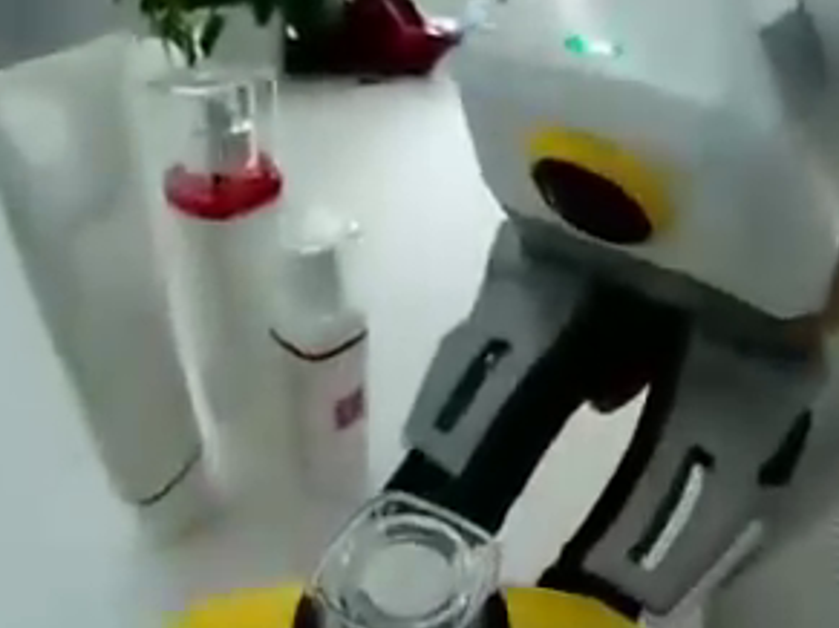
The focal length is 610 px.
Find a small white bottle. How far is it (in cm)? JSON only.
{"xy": [321, 332], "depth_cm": 19.8}
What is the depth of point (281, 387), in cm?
21.9
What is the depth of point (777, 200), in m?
0.07
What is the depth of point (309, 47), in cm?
92.9
